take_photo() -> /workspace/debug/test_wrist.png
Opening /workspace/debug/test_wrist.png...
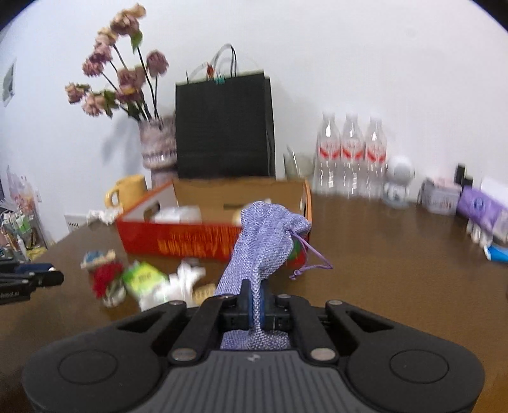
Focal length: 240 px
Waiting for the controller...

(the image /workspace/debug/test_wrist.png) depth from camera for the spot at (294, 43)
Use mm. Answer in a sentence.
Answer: I'd estimate 491 millimeters.
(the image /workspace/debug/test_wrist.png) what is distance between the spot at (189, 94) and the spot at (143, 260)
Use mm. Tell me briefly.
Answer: About 432 millimeters apart.
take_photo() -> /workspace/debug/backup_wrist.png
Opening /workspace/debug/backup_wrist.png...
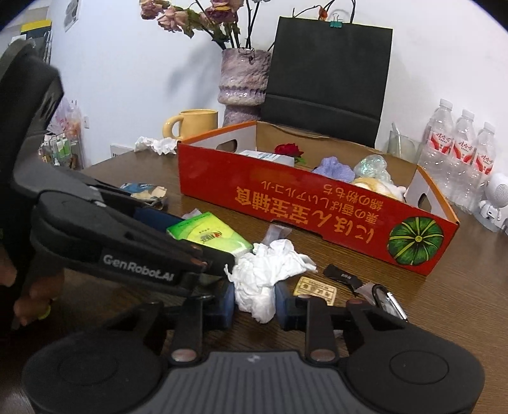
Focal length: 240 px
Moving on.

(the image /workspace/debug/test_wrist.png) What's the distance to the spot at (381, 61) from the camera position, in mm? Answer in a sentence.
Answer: The spot at (381, 61) sits about 447 millimeters away.
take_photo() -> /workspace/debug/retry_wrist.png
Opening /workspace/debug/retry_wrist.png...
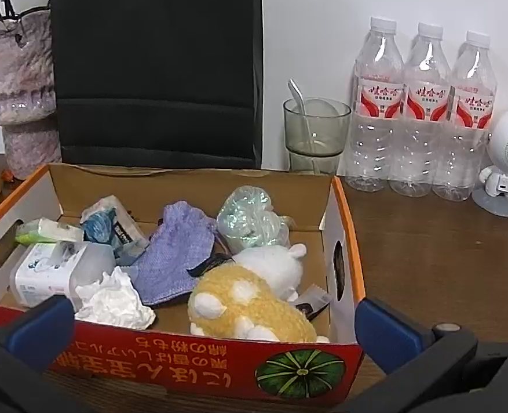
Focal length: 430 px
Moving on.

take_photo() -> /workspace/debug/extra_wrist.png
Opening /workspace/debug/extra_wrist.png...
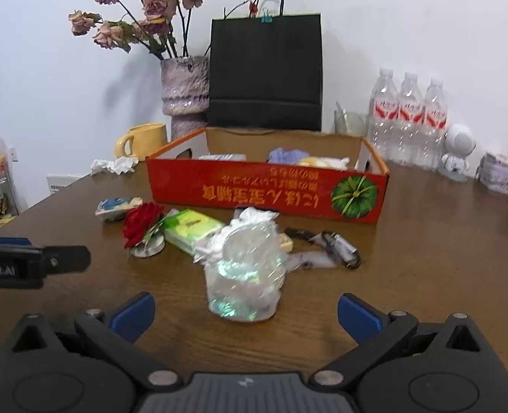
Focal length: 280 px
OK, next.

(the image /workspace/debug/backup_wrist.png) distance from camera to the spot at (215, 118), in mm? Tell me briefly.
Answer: About 503 millimeters.
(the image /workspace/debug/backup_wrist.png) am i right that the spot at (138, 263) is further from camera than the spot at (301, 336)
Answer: No.
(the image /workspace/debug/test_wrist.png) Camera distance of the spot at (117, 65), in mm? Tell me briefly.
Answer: Maybe 620 millimeters.
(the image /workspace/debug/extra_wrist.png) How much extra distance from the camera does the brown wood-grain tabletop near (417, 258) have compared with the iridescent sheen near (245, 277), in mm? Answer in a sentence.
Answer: The brown wood-grain tabletop near (417, 258) sits 90 millimeters further back.
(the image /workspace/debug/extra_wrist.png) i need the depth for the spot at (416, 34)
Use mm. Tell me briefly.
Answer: Around 500 millimeters.
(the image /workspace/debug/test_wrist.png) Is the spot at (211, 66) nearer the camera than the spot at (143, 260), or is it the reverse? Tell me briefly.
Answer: The spot at (143, 260), it seems.
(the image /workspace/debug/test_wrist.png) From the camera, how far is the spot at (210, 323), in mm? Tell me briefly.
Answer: Close to 73 millimeters.
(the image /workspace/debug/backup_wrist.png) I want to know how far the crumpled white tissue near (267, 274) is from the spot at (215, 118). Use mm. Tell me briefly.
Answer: ~472 millimeters
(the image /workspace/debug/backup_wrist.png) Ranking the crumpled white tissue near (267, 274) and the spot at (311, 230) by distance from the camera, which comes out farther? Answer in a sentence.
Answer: The farther one is the spot at (311, 230).
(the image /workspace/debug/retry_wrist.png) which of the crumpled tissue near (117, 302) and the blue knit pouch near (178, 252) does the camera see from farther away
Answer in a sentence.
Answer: It's the blue knit pouch.
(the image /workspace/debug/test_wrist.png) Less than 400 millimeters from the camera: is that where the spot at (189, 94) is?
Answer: No.
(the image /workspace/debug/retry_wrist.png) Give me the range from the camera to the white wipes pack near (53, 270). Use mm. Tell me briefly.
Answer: Roughly 338 millimeters.
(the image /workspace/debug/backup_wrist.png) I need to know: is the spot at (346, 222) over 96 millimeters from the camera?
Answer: Yes.
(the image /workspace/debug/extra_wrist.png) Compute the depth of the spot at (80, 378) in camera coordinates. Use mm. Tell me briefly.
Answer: Roughly 45 millimeters.
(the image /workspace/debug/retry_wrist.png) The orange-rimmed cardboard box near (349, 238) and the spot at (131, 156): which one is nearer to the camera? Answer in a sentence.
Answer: The orange-rimmed cardboard box near (349, 238) is in front.
